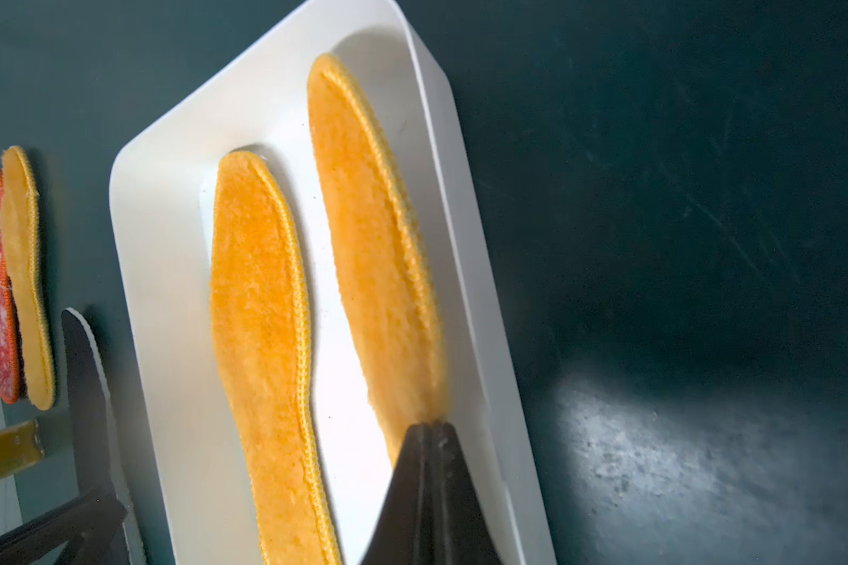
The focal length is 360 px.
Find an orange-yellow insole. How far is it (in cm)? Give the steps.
Location: (20, 207)
Edges: (13, 146), (36, 406)
Size in pixels = sqrt((36 - 13)^2 + (406 - 146)^2) = 261 px
Real size ≈ 23.8 cm
Depth = focal length * real size / size in pixels = 360 * 23.8 / 261 = 32.8 cm
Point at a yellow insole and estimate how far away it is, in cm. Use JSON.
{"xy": [259, 289], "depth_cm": 18.2}
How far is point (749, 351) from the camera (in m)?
0.103
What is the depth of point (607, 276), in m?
0.119
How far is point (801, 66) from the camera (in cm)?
9.5
